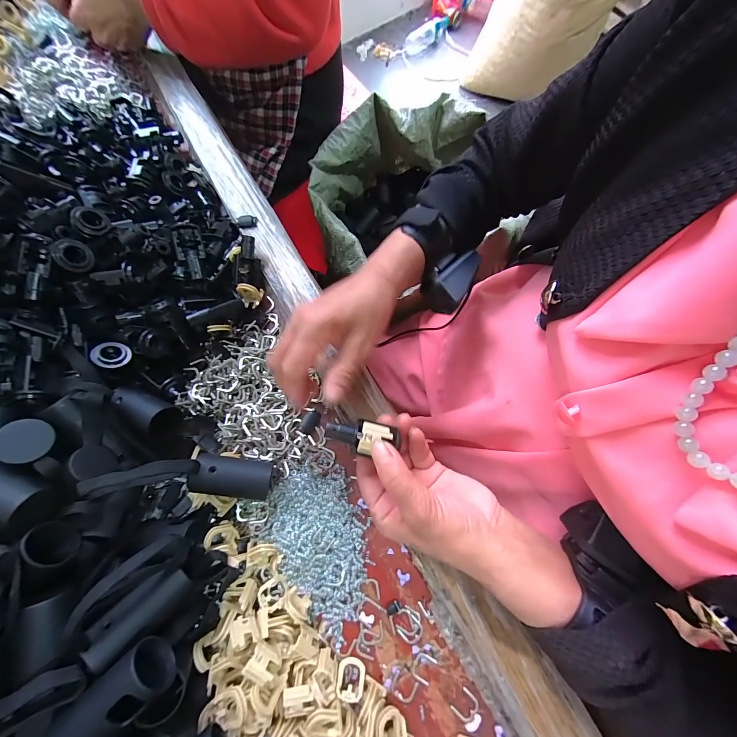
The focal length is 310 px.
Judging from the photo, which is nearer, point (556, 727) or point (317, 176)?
point (556, 727)

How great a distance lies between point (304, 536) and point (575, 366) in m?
0.237

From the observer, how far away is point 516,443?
0.271 metres

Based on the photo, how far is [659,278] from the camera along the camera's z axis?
144mm

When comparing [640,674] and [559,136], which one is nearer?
[640,674]

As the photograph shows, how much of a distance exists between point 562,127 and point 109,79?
0.590 metres

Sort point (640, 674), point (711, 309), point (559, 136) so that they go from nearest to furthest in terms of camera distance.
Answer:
point (711, 309) → point (640, 674) → point (559, 136)

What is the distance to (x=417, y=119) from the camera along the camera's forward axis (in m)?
0.504

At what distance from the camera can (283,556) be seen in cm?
26.0

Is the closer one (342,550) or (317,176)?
(342,550)

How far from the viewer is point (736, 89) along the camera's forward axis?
0.413 feet

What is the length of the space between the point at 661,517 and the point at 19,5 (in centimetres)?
91.7

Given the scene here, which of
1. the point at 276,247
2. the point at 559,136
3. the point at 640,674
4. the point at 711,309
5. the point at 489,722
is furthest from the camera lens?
the point at 276,247

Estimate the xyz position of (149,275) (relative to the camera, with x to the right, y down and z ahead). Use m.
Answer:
(-0.214, -0.091, 0.305)

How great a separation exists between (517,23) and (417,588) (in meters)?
1.506

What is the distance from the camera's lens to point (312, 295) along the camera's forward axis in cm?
32.6

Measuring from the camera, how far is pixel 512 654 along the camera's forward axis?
238 mm

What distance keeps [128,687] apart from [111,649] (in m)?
0.033

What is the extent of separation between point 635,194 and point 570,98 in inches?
3.58

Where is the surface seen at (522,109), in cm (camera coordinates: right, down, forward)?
(12.4, -20.8, 25.0)

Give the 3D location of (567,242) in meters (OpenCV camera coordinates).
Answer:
(0.132, -0.083, 0.207)

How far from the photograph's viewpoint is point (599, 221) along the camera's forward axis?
18.2cm

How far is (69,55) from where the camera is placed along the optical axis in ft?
1.464
